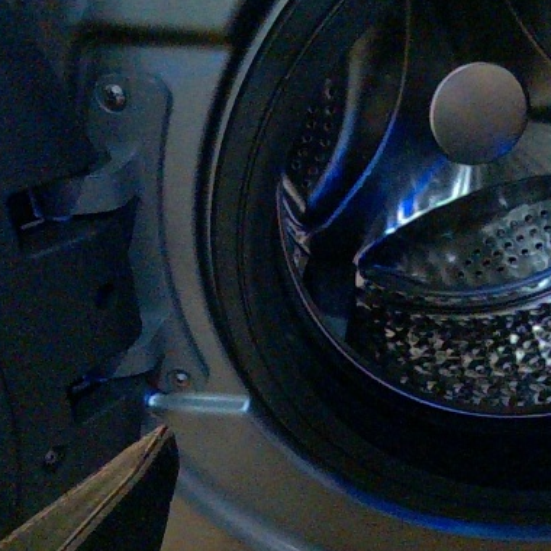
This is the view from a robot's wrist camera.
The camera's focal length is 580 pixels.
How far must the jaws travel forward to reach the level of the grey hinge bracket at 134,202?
17.1cm more.
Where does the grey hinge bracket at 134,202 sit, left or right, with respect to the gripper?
Confirmed: left.
